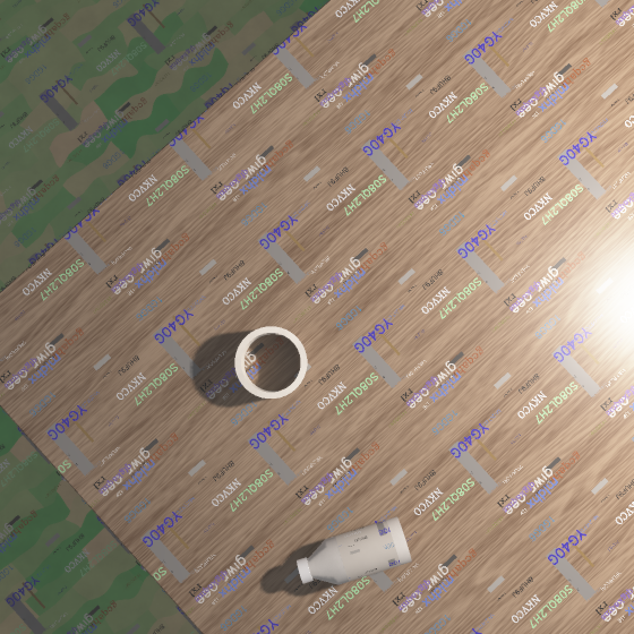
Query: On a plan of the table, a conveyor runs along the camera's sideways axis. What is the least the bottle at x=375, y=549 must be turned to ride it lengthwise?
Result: 17 deg
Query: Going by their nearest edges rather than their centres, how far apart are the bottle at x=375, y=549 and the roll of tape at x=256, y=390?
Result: 19.1 centimeters
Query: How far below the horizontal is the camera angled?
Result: 87 deg
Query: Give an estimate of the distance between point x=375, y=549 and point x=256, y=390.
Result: 24.8 centimeters
